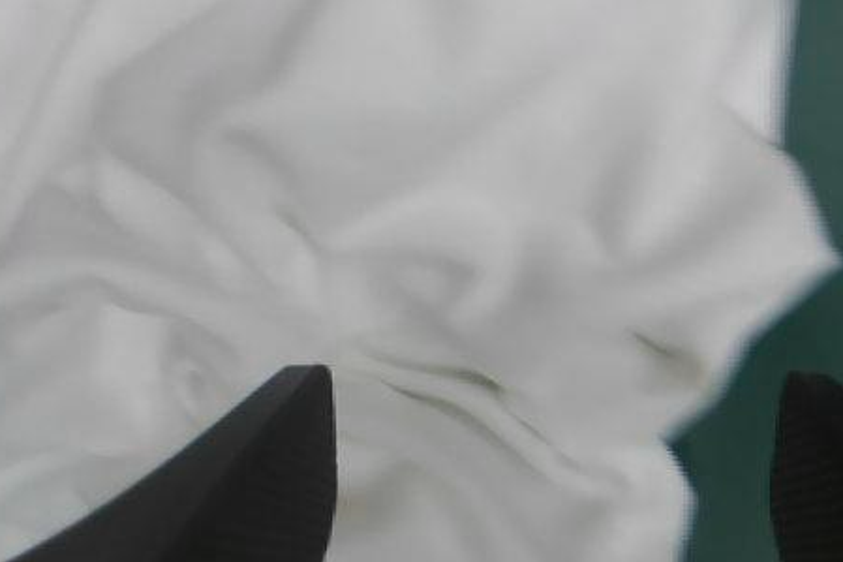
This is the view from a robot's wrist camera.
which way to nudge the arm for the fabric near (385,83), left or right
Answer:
left
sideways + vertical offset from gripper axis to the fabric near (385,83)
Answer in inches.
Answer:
1.5 left and 0.9 up
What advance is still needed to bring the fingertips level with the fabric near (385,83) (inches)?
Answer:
3.9
